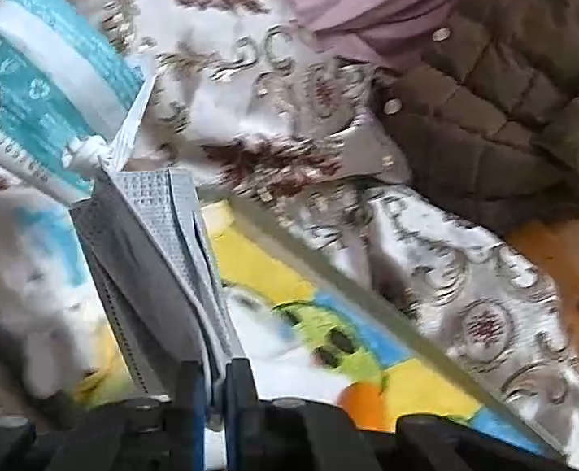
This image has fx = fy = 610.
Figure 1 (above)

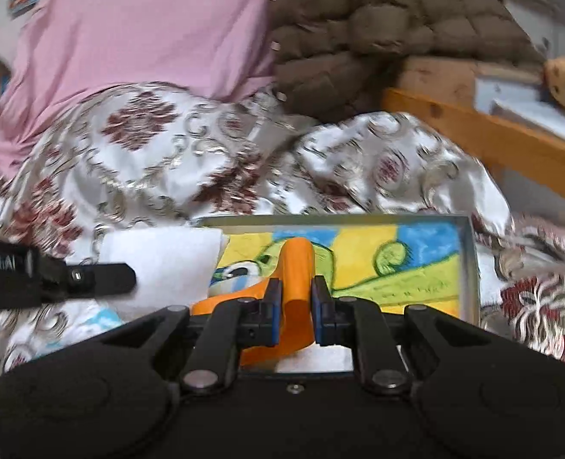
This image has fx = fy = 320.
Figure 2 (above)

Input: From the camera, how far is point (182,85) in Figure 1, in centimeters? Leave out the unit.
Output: 60.4
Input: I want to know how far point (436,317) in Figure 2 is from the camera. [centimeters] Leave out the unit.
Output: 8.0
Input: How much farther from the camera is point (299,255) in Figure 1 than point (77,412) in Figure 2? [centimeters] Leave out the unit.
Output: 56.0
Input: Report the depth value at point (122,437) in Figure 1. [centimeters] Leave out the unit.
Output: 8.7
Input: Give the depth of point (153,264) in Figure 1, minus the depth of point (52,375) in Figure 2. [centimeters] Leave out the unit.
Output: 10.0
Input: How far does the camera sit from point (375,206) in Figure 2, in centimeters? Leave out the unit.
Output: 41.4
